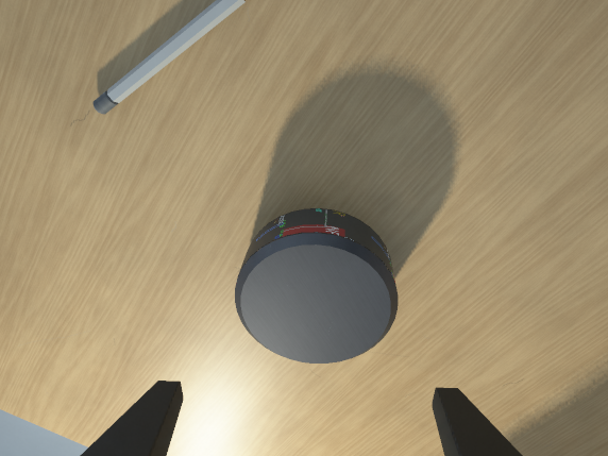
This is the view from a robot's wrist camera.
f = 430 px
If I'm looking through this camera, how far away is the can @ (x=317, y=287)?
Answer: I'd say 8 inches.
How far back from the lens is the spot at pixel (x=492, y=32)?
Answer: 7 inches.
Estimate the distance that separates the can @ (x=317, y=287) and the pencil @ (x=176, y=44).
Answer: approx 5 inches
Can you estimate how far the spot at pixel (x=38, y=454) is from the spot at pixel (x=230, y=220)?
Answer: Just about 71 inches.
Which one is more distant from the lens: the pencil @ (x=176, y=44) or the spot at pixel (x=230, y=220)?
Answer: The spot at pixel (x=230, y=220), by depth.
